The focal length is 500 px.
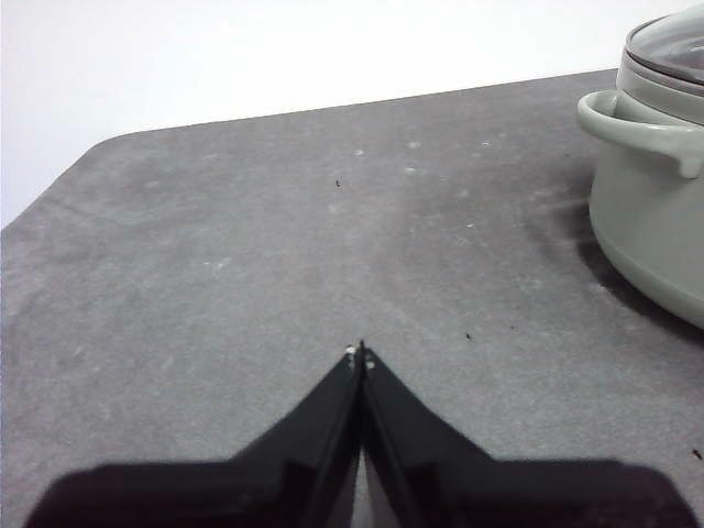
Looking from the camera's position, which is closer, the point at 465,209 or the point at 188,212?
the point at 465,209

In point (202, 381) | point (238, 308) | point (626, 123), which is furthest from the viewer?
point (238, 308)

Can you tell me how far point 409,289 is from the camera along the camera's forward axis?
360 mm

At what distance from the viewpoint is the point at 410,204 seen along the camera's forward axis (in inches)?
18.37

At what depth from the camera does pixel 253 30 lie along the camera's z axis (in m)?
0.701

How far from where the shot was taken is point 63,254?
1.520ft

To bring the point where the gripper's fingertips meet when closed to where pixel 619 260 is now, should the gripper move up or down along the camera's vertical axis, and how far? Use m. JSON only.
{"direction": "up", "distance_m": 0.030}

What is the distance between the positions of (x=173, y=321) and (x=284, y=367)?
104 mm

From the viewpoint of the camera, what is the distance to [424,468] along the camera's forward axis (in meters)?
0.064

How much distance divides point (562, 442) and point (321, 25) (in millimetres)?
644

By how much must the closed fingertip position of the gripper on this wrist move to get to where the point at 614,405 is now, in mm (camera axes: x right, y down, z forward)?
(131, 46, 127)

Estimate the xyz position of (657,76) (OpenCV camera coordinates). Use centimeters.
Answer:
(15.0, -9.5, 25.3)

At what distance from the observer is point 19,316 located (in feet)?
1.277

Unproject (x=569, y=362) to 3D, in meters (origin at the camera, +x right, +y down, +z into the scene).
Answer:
(0.119, 0.056, 0.286)

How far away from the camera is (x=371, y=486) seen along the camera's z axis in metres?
0.114

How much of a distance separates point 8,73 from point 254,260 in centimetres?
55.8

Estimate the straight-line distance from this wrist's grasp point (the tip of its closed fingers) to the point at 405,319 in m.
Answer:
0.203

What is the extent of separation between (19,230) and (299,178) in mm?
294

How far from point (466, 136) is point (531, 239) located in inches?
9.16

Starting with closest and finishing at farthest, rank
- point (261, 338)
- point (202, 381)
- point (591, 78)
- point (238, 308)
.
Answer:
point (202, 381), point (261, 338), point (238, 308), point (591, 78)

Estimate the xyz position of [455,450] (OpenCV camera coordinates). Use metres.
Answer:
(0.016, 0.030, 0.082)

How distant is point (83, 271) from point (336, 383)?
0.402 meters

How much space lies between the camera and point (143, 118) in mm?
751

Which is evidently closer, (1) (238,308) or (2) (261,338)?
(2) (261,338)

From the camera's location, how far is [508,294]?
34.2 centimetres

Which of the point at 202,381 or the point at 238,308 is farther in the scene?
the point at 238,308

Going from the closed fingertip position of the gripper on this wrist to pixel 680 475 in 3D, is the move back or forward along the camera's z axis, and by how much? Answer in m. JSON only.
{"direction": "forward", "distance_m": 0.092}
